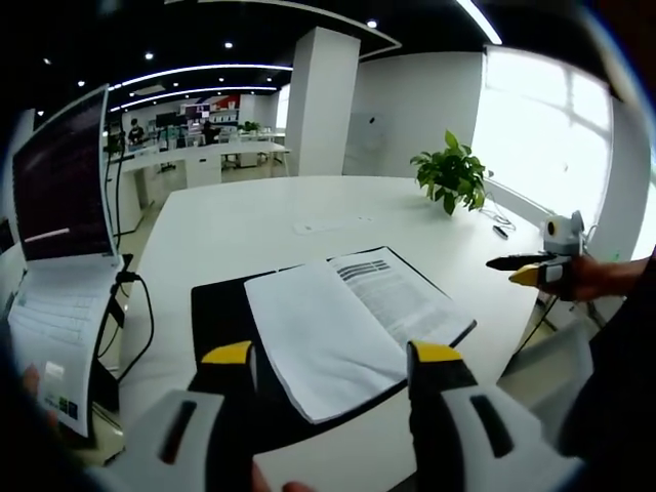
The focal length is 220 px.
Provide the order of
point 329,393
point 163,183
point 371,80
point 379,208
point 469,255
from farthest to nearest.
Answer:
point 163,183 > point 371,80 > point 379,208 > point 469,255 > point 329,393

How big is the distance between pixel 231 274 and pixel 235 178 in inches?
153.66

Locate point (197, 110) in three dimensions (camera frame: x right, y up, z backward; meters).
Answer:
(-2.916, 2.979, -3.371)

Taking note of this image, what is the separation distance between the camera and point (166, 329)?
0.267m

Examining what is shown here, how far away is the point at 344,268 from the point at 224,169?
4.911 meters

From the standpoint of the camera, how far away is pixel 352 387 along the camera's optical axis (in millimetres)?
242

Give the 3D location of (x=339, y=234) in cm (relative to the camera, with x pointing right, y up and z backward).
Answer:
(2.7, 3.3, -61.4)

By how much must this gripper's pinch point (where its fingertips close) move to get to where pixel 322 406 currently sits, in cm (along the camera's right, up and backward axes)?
(-1.3, -14.3, -10.1)

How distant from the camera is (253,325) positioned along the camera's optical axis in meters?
0.317

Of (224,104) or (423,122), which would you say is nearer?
(423,122)

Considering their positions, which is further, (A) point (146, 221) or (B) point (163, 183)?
(B) point (163, 183)

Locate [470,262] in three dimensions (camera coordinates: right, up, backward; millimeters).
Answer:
(433, -52, -563)

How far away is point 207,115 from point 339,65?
331.0cm

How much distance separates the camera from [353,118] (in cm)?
334.0

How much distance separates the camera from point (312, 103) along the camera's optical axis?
2367 millimetres

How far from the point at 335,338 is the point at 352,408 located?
116 mm

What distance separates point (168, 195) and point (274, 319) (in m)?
3.754

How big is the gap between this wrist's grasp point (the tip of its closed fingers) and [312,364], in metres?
0.191

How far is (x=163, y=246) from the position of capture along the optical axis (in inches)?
18.08

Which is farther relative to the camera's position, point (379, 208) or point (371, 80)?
point (371, 80)

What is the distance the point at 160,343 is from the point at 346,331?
0.313 m

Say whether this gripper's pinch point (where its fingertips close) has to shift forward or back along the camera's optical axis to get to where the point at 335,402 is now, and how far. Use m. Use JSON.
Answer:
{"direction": "forward", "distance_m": 0.107}

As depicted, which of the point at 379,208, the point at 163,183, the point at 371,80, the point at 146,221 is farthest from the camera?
the point at 163,183

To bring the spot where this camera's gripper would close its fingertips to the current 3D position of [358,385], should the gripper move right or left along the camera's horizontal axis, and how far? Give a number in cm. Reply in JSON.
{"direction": "right", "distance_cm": 3.4}

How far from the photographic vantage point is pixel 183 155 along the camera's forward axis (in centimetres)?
186.4

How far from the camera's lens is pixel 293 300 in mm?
374

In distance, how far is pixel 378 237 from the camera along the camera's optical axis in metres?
0.626
